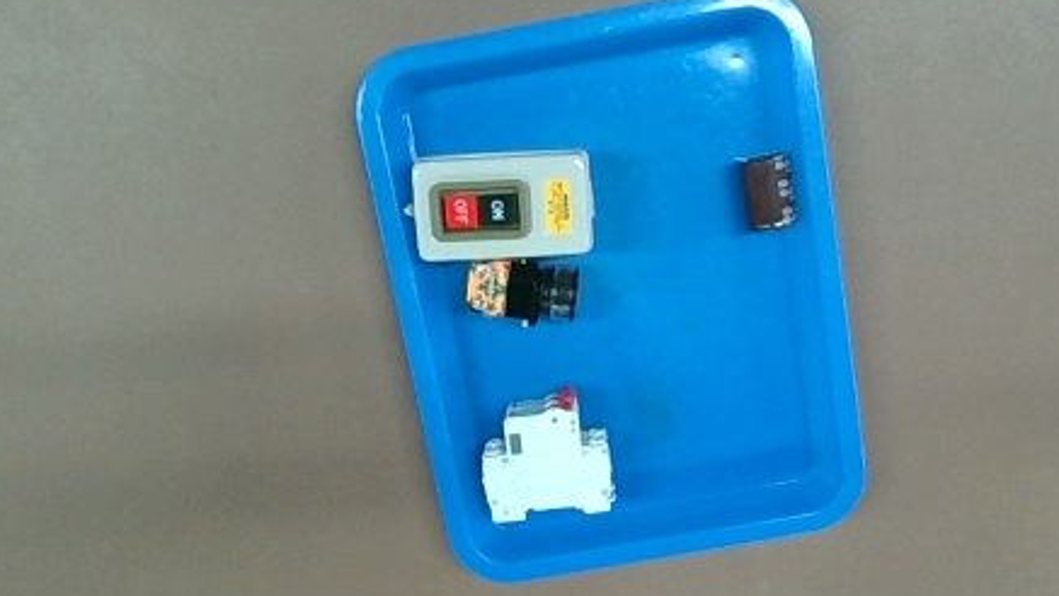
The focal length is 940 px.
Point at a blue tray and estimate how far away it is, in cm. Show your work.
Location: (706, 342)
Opposite edges: (573, 19), (668, 556)
Size in the image = sqrt((668 - 573)**2 + (556 - 19)**2) = 545 px
Real size ~ 33.2 cm
Depth = focal length * real size / size in the image = 940 * 33.2 / 545 = 57.3 cm
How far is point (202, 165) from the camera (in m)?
0.573
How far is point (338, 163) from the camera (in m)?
0.573
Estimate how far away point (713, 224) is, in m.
0.582
